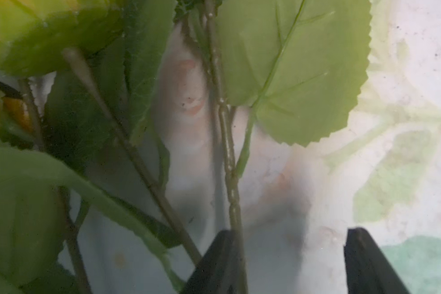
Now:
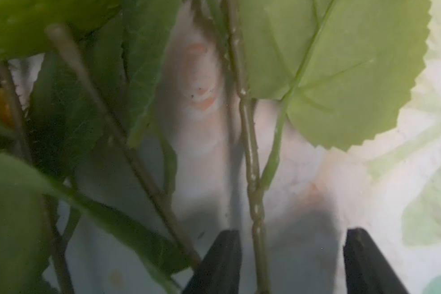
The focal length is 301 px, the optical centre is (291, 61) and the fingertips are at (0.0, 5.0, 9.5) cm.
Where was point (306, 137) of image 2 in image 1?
[273, 136]
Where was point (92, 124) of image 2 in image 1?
[100, 128]
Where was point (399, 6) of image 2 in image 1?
[346, 29]
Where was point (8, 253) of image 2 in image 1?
[30, 236]
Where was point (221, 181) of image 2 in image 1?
[207, 175]
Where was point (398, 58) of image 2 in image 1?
[347, 71]
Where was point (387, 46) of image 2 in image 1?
[337, 62]
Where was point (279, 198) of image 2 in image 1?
[254, 187]
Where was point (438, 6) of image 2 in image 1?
[380, 28]
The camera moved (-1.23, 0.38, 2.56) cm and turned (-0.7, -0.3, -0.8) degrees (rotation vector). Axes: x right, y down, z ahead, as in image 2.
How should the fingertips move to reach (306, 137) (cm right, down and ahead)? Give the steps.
Match in image 1: (273, 136)
Lens distortion: small
With the camera's turn undone = (273, 136) rotated by (0.7, 0.3, 0.8) degrees = (274, 132)
Shift in x = 274 − 306 = -32 px
Pixels from centre = 274 − 291 = -17 px
Depth = (focal length × move right − pixels from centre × move ahead) ÷ shift = (301 × (-1.23) − (-17) × 2.56) ÷ (-32) = (-370.23 − (-43.52)) ÷ (-32) = -326.71 ÷ (-32) = 10.2 cm
Right of the camera ≈ 0.5 cm
Down from the camera ≈ 2.4 cm
From the fingertips = (right, down, depth) − fingertips = (0.5, 2.4, 10.2) − (0.0, 5.0, 9.5) = (0.5, -2.6, 0.7) cm
Between the fingers? no
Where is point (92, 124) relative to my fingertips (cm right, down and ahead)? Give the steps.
Match in image 1: (100, 128)
Lens distortion: small
With the camera's turn undone = (100, 128) rotated by (0.7, 0.3, 0.8) degrees = (102, 121)
Shift in x = 102 − 92 = 10 px
Pixels from centre = 102 − 291 = -189 px
Depth = (focal length × move right − pixels from centre × move ahead) ÷ shift = (301 × (-1.23) − (-189) × 2.56) ÷ 10 = (-370.23 − (-483.84)) ÷ 10 = 113.61 ÷ 10 = 11.4 cm
Right of the camera ≈ -7.5 cm
Down from the camera ≈ 2.2 cm
From the fingertips = (right, down, depth) − fingertips = (-7.5, 2.2, 11.4) − (0.0, 5.0, 9.5) = (-7.5, -2.8, 1.9) cm
Between the fingers? no
